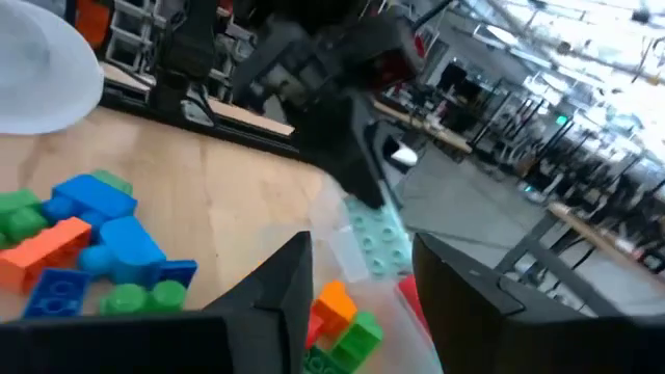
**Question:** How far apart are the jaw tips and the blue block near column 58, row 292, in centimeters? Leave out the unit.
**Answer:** 26.6

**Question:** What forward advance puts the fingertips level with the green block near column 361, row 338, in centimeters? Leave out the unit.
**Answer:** 15.7

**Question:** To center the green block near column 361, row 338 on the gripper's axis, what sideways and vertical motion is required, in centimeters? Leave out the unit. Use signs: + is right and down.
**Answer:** (1.4, 19.5)

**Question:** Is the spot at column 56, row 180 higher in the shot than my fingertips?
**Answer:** yes

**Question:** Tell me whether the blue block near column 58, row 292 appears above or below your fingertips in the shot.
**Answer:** below

